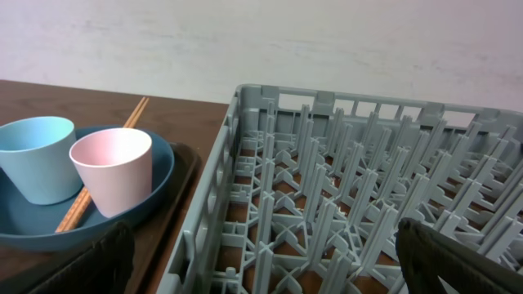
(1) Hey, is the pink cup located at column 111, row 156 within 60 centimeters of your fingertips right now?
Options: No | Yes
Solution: Yes
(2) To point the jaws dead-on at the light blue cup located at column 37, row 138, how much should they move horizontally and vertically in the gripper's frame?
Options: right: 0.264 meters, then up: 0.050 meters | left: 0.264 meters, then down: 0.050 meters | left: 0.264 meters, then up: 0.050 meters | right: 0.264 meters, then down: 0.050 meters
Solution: left: 0.264 meters, then down: 0.050 meters
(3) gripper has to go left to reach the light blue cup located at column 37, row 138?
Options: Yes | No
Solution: Yes
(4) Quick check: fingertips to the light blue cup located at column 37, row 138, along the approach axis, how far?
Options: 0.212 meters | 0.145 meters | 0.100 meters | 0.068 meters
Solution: 0.212 meters
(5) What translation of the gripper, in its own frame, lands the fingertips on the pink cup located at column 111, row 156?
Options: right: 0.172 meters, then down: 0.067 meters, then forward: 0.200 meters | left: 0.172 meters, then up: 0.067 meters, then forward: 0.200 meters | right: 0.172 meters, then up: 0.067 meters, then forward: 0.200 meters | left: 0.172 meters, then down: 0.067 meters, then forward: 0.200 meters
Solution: left: 0.172 meters, then down: 0.067 meters, then forward: 0.200 meters
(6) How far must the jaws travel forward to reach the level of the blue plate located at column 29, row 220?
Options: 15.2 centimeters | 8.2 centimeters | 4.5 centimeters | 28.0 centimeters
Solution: 15.2 centimeters
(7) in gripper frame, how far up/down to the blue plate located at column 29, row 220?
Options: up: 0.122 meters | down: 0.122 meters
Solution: down: 0.122 meters
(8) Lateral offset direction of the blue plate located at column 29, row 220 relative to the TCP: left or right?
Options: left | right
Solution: left
